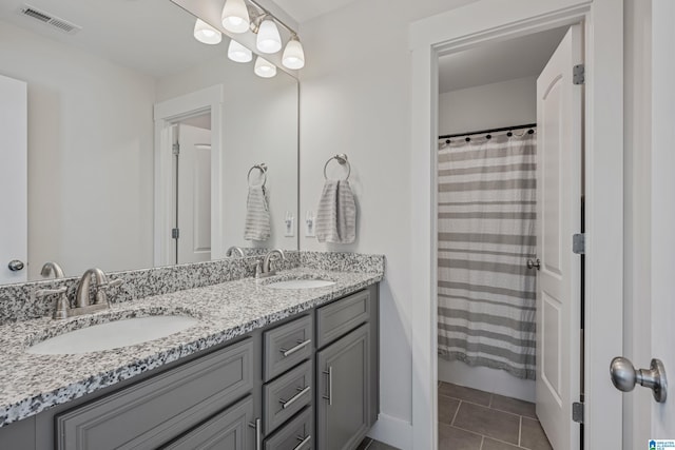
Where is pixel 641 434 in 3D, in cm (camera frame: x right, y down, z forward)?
(109, 75, 121)

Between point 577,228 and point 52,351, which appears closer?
point 52,351

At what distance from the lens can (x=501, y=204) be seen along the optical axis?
237cm

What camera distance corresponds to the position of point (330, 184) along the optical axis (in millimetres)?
1862

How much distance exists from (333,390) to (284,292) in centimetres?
45

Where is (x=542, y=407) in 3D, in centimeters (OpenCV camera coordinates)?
(115, 102, 191)

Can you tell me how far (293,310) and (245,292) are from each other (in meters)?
0.34

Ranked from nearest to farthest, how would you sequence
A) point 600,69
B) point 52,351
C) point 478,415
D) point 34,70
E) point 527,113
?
point 52,351, point 34,70, point 600,69, point 478,415, point 527,113

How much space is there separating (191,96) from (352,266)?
115 centimetres

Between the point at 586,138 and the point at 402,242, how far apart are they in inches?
35.1

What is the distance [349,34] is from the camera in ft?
6.31

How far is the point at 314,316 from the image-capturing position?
1.30 metres

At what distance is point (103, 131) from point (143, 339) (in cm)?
76

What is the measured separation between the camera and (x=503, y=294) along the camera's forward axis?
2334mm

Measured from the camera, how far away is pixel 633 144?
4.14 ft

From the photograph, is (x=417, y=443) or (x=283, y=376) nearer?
(x=283, y=376)

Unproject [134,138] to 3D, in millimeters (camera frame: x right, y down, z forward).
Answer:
(-787, -335, 1320)

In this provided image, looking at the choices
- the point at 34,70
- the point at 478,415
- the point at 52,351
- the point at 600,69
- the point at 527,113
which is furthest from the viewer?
the point at 527,113

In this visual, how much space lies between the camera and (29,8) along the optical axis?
3.42ft

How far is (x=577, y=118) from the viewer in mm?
1462

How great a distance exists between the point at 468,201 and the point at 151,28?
2.13 m

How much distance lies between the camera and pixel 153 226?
1382 mm

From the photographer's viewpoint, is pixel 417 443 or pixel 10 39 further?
pixel 417 443
